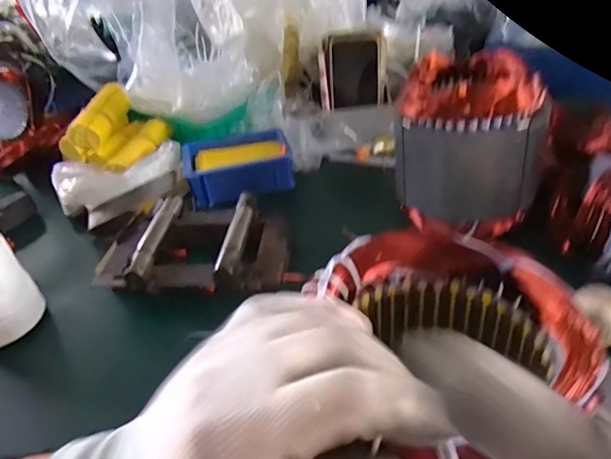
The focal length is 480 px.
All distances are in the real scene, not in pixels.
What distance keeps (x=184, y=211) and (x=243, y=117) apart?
21.4cm

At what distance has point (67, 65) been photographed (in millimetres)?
805

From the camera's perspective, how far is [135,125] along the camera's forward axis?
765 mm

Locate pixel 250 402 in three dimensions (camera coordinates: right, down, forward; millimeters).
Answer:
(-18, 58, 158)

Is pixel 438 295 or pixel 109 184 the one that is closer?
pixel 438 295

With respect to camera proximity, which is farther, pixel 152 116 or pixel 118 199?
pixel 152 116

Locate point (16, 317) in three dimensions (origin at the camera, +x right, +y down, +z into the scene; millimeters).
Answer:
(-288, 87, 473)

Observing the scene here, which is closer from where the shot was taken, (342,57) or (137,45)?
(137,45)

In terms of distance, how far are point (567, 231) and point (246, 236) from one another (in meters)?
0.337

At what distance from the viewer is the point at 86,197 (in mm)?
620

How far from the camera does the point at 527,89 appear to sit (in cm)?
45.9

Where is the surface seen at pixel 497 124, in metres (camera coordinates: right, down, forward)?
(0.187, -0.103, 0.463)

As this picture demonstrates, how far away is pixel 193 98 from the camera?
658 millimetres

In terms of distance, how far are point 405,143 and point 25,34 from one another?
1098 mm

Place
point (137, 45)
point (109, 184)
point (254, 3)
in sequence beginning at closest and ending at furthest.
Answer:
1. point (109, 184)
2. point (137, 45)
3. point (254, 3)

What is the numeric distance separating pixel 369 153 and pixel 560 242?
310 mm

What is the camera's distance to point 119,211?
615 mm

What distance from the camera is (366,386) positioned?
0.507ft

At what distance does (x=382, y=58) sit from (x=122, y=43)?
0.388 meters

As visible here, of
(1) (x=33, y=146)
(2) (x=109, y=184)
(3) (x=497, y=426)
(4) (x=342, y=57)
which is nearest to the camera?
(3) (x=497, y=426)

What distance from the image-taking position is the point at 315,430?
0.150 m

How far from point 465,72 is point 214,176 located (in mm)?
335

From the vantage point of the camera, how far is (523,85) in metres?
0.458
